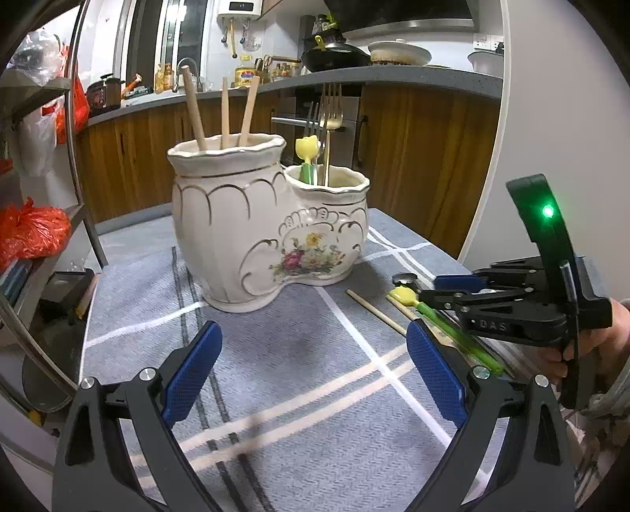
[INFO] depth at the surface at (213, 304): 19.6 centimetres
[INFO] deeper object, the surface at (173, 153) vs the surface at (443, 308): The surface at (443, 308)
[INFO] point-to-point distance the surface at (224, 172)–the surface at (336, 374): 15.1 centimetres
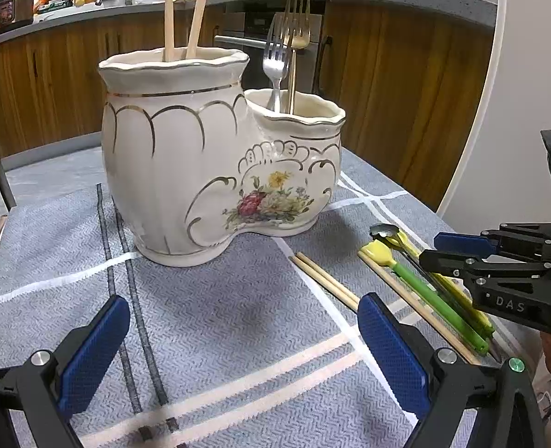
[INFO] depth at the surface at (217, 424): 11.1 centimetres
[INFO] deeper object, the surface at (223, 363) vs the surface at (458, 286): The surface at (458, 286)
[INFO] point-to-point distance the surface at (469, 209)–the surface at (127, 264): 38.0 centimetres
